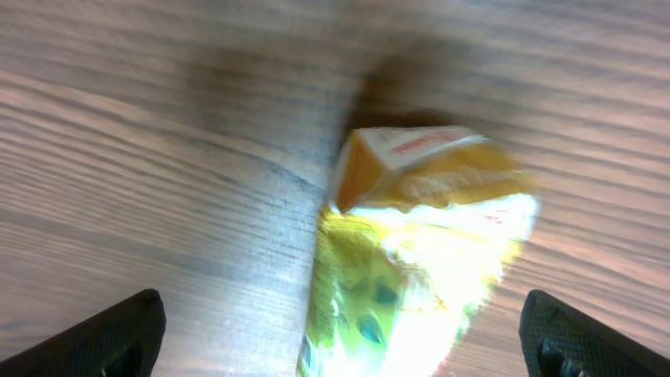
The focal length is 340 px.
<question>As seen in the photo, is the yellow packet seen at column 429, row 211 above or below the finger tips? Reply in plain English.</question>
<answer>The yellow packet seen at column 429, row 211 appears above the finger tips in the photo.</answer>
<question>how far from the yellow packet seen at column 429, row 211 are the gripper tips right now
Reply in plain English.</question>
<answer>Measured from the fingertips, the yellow packet is 39 mm away.</answer>
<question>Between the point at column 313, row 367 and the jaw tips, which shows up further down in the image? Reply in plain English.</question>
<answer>The point at column 313, row 367 is further down in the image.</answer>
